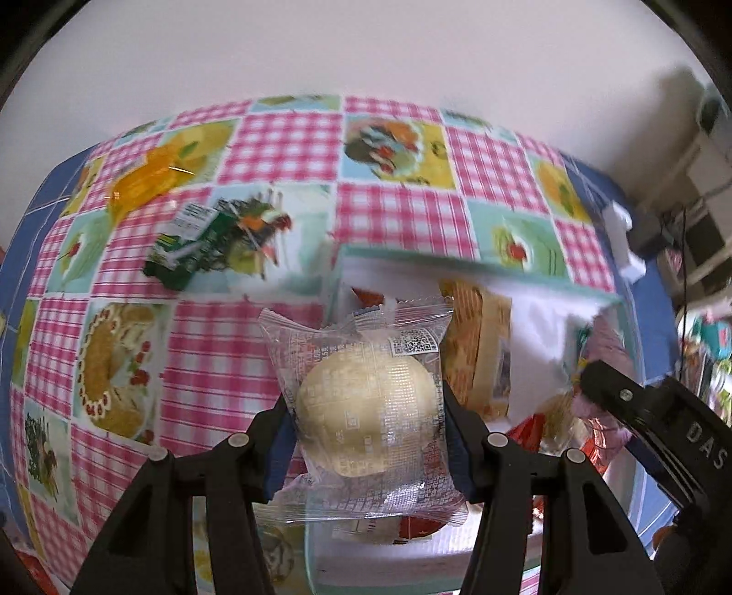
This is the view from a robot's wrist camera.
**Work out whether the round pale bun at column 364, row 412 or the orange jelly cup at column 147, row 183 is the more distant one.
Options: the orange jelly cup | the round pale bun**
the orange jelly cup

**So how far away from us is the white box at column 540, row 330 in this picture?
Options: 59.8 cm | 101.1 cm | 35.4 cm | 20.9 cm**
20.9 cm

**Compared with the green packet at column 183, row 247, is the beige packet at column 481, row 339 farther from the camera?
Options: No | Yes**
No

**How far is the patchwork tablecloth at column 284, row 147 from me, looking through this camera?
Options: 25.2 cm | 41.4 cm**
25.2 cm

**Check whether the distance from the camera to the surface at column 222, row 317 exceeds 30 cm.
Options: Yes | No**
No

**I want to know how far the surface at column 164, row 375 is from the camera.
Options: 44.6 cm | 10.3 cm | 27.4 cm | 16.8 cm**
16.8 cm

